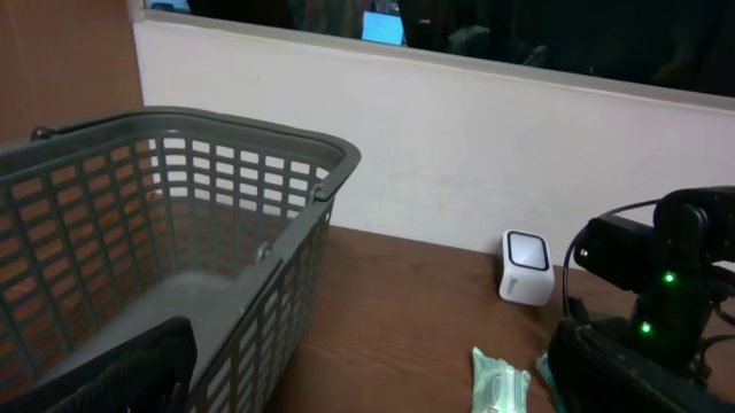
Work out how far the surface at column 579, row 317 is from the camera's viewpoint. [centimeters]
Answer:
Somewhere near 44.3 cm.
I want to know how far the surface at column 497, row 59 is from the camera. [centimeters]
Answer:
I'd estimate 67.8 cm.
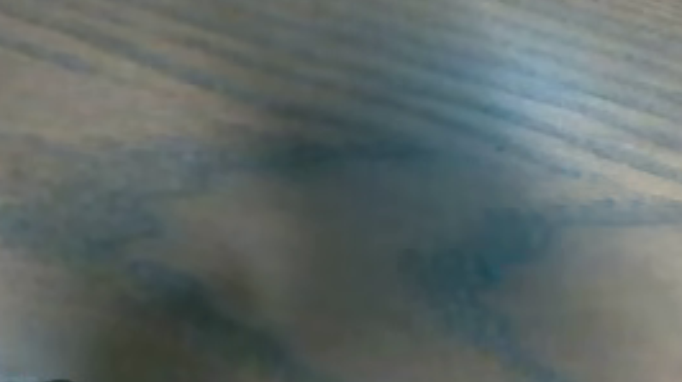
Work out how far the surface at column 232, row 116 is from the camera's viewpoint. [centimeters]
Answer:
Somewhere near 22.4 cm.
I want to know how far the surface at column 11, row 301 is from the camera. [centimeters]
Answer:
I'd estimate 20.5 cm.
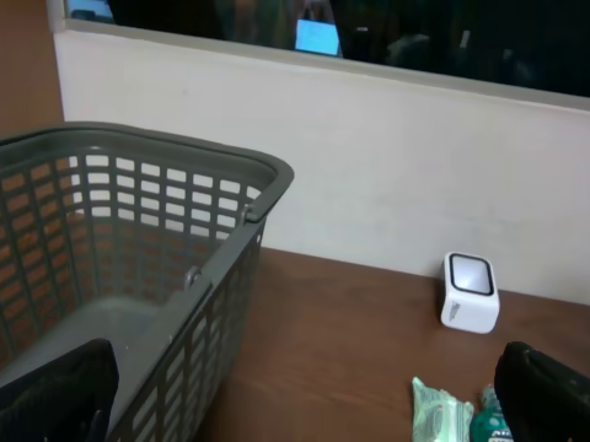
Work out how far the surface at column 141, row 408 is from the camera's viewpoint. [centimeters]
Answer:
Somewhere near 23.0 cm.
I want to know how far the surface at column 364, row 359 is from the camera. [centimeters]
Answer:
I'd estimate 57.7 cm.
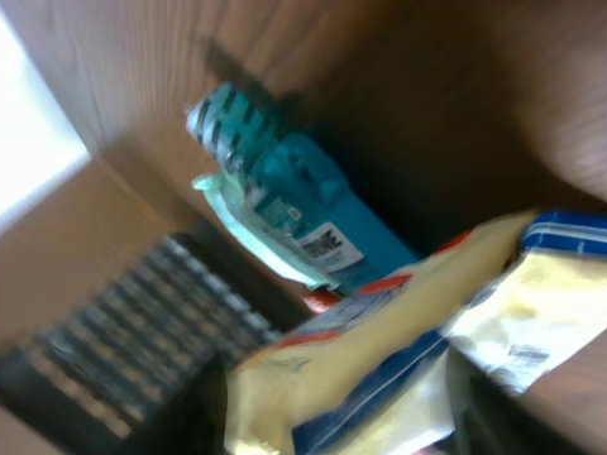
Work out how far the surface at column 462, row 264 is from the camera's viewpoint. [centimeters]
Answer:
Somewhere near 10.9 cm.
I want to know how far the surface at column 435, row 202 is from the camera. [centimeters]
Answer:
I'd estimate 16.6 cm.
